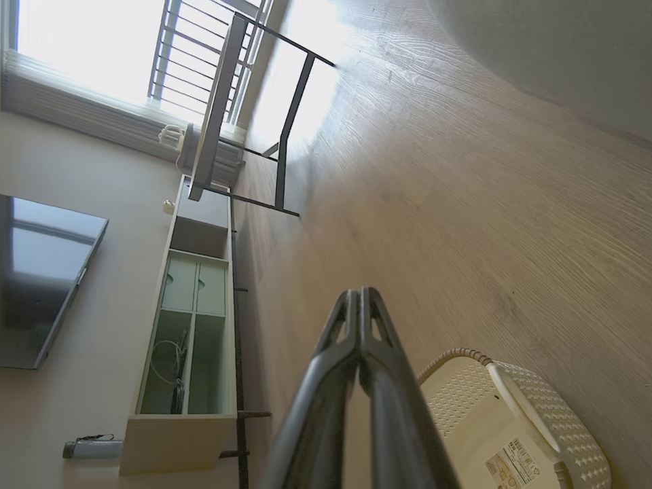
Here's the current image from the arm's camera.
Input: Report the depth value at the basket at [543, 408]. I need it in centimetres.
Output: 34.6 cm
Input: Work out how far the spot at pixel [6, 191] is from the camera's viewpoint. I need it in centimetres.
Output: 220.5 cm
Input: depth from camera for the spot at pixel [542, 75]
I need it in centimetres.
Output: 26.2 cm
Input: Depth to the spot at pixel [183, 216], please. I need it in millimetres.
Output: 2145 mm
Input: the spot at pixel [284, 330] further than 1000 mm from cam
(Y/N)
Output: Y
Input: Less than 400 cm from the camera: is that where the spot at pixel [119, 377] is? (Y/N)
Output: Y
